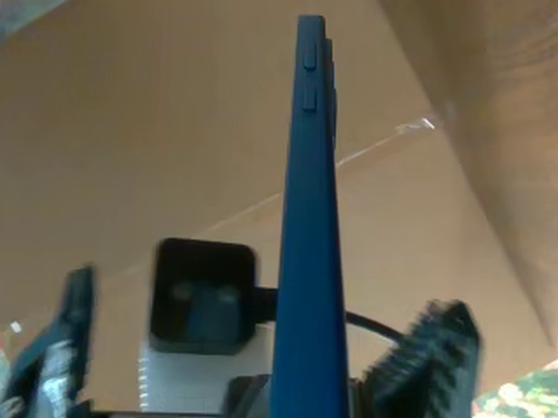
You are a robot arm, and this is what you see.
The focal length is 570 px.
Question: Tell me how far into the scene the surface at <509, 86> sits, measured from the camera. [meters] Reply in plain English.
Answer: In camera coordinates, the surface at <509, 86> has a depth of 0.500 meters.

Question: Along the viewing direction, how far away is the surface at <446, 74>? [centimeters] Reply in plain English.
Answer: In camera coordinates, the surface at <446, 74> has a depth of 66.8 centimeters.

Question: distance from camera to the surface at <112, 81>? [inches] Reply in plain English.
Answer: The camera sees the surface at <112, 81> at a depth of 34.8 inches.

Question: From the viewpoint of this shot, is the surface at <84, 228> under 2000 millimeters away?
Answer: Yes.

